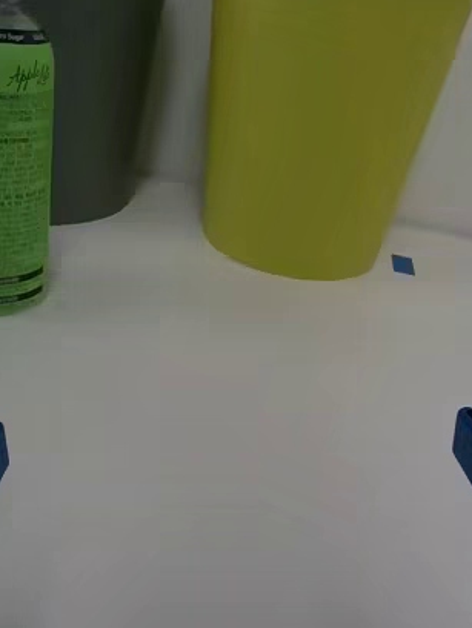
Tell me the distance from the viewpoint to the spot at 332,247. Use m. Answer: about 0.467 m
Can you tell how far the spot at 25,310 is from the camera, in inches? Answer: about 14.8 in
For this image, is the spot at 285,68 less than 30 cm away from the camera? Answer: no
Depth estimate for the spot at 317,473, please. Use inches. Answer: about 11.8 in
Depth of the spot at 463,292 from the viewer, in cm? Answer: about 50.7 cm
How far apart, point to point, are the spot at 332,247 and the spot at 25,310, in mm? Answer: about 231 mm
